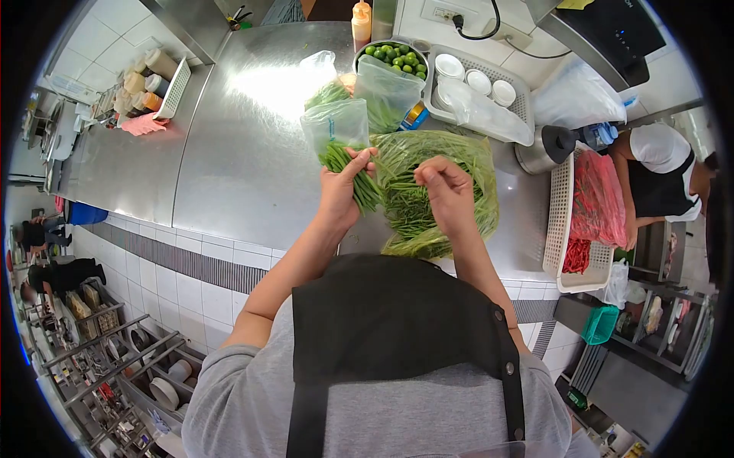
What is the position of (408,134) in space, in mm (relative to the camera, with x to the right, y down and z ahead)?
(90, -210, 484)

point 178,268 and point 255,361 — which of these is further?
point 178,268

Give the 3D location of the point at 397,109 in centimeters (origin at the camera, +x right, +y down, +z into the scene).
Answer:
(6.1, -24.9, 43.8)

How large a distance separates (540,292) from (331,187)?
2.013 metres

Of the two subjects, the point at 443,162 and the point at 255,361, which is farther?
the point at 443,162

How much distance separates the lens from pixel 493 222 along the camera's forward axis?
1.562 ft

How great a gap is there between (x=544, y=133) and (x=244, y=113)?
829mm

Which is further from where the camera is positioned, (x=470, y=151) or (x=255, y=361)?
(x=470, y=151)

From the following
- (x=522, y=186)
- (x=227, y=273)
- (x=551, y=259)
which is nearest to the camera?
(x=551, y=259)

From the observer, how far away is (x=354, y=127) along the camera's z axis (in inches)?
17.10

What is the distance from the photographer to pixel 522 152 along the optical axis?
0.539 meters

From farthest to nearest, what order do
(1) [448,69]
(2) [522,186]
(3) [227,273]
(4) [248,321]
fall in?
(3) [227,273] → (2) [522,186] → (1) [448,69] → (4) [248,321]

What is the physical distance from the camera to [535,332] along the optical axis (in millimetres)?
1586

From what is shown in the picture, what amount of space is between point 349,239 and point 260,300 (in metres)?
0.269

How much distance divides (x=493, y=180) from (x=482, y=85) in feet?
0.966

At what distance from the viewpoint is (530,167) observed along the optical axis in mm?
537

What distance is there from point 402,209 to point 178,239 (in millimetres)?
1878

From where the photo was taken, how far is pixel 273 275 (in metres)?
0.359

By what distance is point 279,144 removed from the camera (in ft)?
1.841

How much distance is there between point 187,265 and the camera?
1.511m

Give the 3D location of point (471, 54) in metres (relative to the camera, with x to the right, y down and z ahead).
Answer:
(0.289, -0.489, 0.472)

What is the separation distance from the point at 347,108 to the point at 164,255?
7.025ft

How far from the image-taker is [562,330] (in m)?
1.590
